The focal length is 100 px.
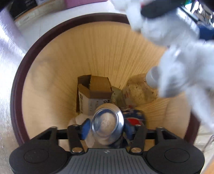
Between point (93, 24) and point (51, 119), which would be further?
point (51, 119)

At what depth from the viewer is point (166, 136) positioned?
3.07 inches

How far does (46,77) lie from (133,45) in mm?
156

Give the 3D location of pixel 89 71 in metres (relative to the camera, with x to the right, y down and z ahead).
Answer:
(-0.041, -0.060, 0.222)

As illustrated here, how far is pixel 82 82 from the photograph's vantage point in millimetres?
223

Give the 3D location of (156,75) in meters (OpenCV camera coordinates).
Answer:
(0.065, -0.029, 0.117)

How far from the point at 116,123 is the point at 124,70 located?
132 mm

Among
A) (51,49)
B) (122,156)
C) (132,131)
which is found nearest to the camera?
(122,156)

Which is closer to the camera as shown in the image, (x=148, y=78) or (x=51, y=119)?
(x=148, y=78)

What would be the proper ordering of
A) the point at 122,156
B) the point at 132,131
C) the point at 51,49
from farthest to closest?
the point at 51,49
the point at 132,131
the point at 122,156

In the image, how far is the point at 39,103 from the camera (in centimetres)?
12.9

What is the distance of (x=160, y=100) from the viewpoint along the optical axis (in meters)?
0.156

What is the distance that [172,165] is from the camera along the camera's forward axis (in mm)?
39

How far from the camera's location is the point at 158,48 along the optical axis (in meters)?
0.126

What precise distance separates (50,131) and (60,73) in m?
0.120

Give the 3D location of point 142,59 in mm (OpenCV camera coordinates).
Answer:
(65, -70, 164)

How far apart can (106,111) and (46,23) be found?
141.4 cm

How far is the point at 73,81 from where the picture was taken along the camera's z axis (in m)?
0.213

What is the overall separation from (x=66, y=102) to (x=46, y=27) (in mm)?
1211

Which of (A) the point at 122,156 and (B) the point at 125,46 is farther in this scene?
(B) the point at 125,46

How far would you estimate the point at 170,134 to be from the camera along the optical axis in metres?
0.075

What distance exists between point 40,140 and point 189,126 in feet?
0.522

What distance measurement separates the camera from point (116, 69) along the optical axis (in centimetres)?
22.4
